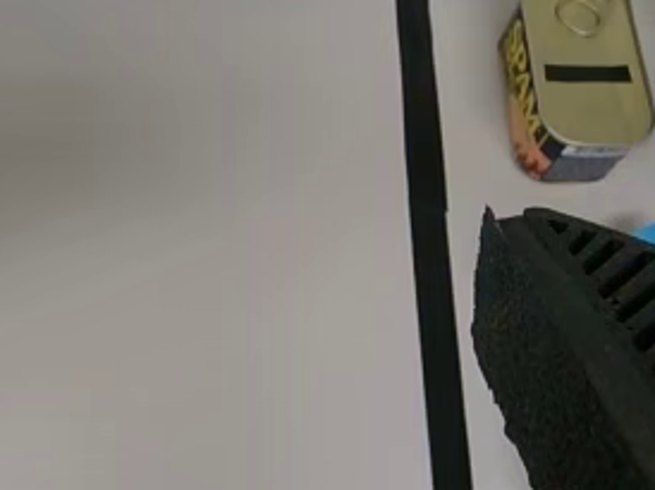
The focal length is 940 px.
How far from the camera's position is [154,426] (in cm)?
42.8

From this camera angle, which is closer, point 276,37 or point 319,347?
point 319,347

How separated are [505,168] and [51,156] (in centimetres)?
23.4

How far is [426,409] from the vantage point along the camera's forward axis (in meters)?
0.45

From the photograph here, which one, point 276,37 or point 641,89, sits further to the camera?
point 276,37

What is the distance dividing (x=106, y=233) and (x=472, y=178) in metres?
0.19

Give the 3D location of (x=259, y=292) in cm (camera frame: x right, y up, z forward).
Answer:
(-3.4, -2.3, 45.7)

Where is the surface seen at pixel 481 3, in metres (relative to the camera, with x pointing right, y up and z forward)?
(0.086, 0.137, 0.534)

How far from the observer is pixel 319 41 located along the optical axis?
0.51m

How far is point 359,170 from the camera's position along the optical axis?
487 millimetres

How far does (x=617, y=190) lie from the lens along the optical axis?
502 millimetres

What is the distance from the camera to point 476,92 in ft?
1.68

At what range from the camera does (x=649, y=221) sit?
0.50 meters

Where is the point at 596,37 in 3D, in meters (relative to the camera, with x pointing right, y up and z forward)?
(0.133, 0.104, 0.477)

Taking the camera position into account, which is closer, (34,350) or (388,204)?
(34,350)

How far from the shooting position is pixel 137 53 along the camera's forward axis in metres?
0.50

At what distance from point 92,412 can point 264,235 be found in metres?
0.12

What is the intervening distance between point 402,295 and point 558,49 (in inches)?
5.66

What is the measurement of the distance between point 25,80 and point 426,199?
22.0cm

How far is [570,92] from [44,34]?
0.28 m

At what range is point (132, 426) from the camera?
0.43 metres
